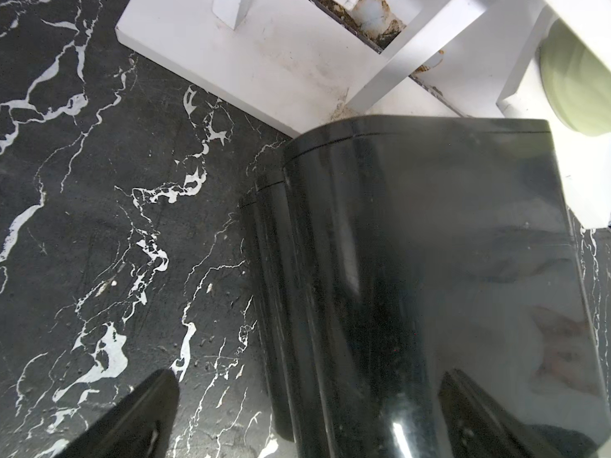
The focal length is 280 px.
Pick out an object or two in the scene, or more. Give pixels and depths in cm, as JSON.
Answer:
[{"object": "black chest", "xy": [438, 243], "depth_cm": 12.5}]

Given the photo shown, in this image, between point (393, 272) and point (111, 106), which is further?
point (111, 106)

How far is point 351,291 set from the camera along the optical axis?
0.118 m

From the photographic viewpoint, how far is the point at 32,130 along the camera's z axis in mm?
220

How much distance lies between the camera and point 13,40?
8.72 inches

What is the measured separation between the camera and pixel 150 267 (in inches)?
9.52

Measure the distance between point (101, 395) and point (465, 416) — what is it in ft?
0.846

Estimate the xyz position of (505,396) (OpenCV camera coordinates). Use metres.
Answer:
(0.098, 0.076, 0.134)

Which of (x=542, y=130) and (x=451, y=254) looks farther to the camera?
(x=542, y=130)

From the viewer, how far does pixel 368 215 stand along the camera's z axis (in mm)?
118

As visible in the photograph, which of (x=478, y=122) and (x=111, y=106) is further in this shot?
(x=111, y=106)

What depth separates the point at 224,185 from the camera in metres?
0.274

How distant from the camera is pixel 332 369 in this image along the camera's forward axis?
0.123 meters

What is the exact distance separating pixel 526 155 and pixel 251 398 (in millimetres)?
280

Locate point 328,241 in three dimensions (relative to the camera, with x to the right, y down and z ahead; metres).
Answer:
(0.010, 0.005, 0.124)

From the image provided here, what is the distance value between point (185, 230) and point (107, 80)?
13.8cm

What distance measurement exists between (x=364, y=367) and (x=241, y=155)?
0.747ft

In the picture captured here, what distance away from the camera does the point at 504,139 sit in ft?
0.505
